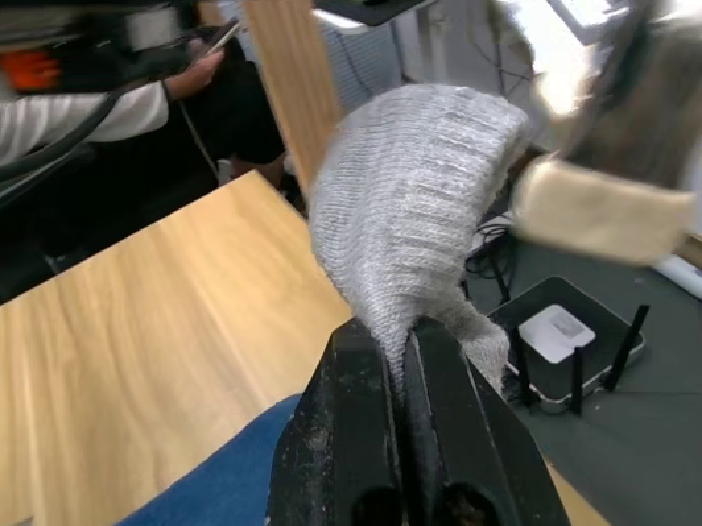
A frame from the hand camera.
**Not the pixel distance, the real one: how far is the spot at pixel [510, 463] from the spot at pixel [250, 404] in millimetres?**
About 267 millimeters, straight-line.

**Not the pixel distance, the real one: how far is the spot at pixel [428, 464] from the spot at pixel [612, 375] in millimetres?**
About 921 millimeters, straight-line.

**Not the pixel distance, the real one: how far is the spot at pixel [62, 393] from the spot at pixel [632, 315] in millimetres?**
About 1002 millimeters, straight-line.

**what is distance of the spot at pixel [632, 315] to the camera
Give it in millimetres.**
About 1010 millimeters.

**Tell me the distance from the viewpoint to the spot at pixel [510, 463]. Give it in millimetres.**
I'd say 63 millimeters.

**At what distance from the camera does the spot at pixel [62, 393] appear in millimetres?**
That's 355 millimeters.

**closer one? the spot at pixel [250, 404] / the spot at pixel [612, 375]**
Looks like the spot at pixel [250, 404].

**Which lies at a shorter distance from the camera: the spot at pixel [428, 464] or the spot at pixel [372, 123]?**
I'd say the spot at pixel [428, 464].

